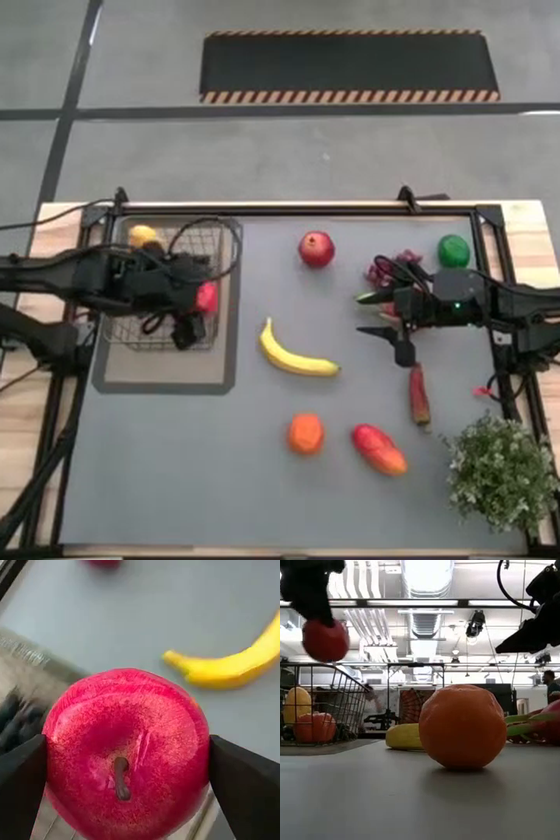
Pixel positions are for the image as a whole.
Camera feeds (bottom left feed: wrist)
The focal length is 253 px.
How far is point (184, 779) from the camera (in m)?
0.09
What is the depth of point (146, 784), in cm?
9.1
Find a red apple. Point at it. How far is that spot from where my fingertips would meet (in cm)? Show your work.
Where the fingertips would meet: pixel (127, 746), depth ≈ 11.0 cm
Red apple: pixel (124, 750), depth ≈ 9.6 cm
Ahead = object depth - fingertip depth = 9.6 - 11.0 = -1.4 cm
Right of the fingertips ≈ -0.2 cm
Down from the fingertips ≈ -0.1 cm
Straight-line distance = √(ahead² + right² + down²) = √((-1.4)² + (-0.2)² + (-0.1)²) = 1.4 cm
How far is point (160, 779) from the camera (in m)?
0.09
